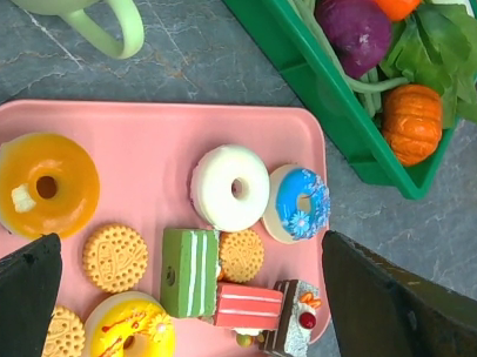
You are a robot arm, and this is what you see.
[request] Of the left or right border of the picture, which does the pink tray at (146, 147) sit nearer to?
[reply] left
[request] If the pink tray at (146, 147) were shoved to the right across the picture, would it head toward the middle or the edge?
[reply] the middle
